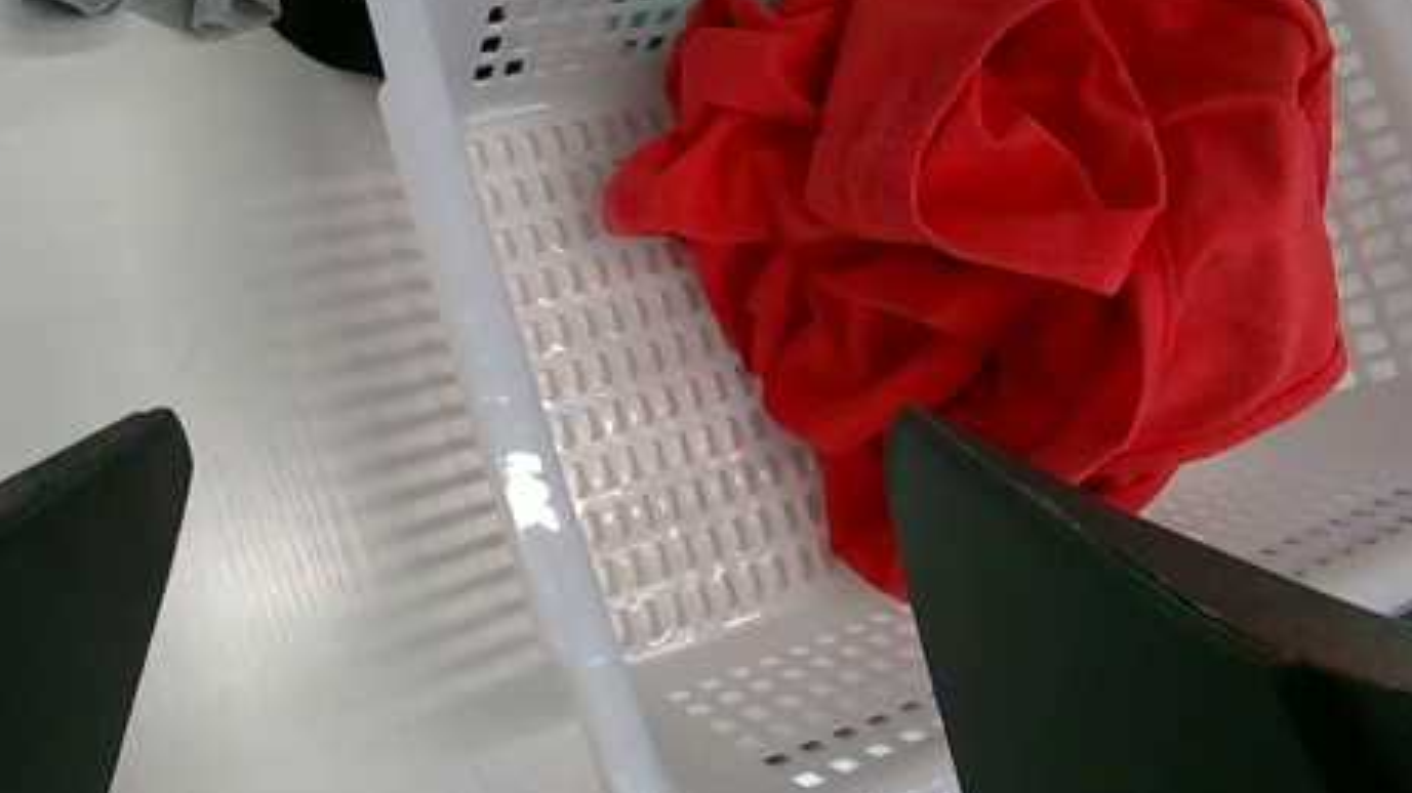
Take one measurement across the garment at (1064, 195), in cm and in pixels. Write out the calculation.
Physical size ≈ 19.0 cm
Opposite edges: (722, 318), (1330, 100)
Size in the image = √((1330 − 722)² + (318 − 100)²) = 646 px
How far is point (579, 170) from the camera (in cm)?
41.3
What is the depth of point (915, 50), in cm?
33.9
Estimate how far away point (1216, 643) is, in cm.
7.7
